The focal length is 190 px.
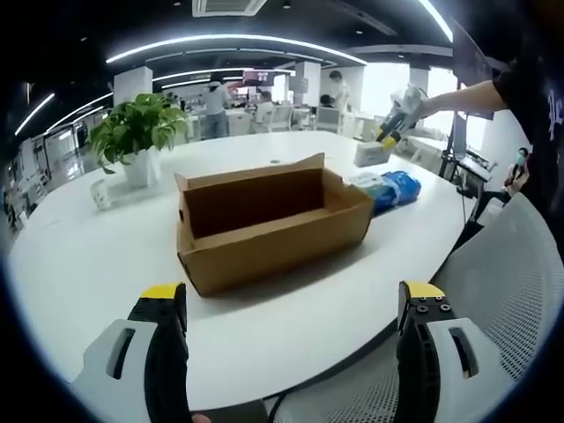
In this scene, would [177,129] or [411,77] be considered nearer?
[177,129]

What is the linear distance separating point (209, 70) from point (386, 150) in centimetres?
662.6

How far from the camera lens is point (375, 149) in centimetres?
44.4

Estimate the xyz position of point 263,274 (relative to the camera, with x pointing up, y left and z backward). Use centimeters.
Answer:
(-9.6, 3.5, -24.4)

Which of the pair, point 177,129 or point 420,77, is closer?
point 177,129

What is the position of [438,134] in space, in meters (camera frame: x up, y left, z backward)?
(1.695, -3.573, -3.174)

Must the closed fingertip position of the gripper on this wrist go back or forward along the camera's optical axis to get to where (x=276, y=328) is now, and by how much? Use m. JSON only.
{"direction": "forward", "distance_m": 0.065}

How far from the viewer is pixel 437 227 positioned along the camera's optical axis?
36.0 centimetres

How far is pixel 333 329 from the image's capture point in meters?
0.189

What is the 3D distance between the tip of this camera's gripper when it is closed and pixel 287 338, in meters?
0.120

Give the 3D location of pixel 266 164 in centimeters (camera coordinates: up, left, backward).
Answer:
(14.5, 8.2, -65.2)

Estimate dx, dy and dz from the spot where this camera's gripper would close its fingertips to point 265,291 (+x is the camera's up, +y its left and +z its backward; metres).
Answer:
(-0.068, 0.030, -0.112)

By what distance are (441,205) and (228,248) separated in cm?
61.8

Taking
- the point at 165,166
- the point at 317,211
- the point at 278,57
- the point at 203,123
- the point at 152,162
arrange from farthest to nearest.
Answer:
the point at 278,57 > the point at 203,123 > the point at 165,166 > the point at 152,162 > the point at 317,211

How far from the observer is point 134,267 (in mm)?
232

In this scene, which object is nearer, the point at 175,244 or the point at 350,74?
the point at 175,244

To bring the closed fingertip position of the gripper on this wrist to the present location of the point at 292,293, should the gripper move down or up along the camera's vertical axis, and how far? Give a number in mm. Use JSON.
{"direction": "down", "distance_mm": 71}

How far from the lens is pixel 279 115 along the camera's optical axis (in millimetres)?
2820

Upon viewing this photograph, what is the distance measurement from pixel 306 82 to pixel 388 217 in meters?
4.052

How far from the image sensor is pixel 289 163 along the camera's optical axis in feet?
2.188

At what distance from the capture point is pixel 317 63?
5191 mm

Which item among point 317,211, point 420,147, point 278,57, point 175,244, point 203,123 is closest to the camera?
point 175,244

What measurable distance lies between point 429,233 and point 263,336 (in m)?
0.407

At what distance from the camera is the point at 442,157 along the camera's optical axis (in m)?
0.811

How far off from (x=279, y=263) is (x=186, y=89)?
23.187 ft

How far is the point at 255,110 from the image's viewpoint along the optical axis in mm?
3007

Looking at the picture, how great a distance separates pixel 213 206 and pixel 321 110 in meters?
3.165
